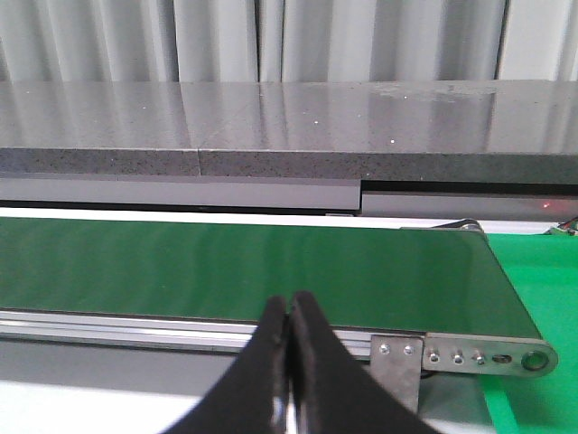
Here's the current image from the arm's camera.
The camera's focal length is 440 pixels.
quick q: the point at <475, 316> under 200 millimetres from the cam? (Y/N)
N
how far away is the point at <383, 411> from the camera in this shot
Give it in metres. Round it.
Looks like 0.07 metres.
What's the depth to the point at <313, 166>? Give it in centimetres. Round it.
60 centimetres or so.
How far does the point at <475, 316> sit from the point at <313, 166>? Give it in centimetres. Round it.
I get 34 centimetres.
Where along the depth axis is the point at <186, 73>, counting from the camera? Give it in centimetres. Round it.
Around 123 centimetres.
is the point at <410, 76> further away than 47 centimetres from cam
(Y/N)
Y
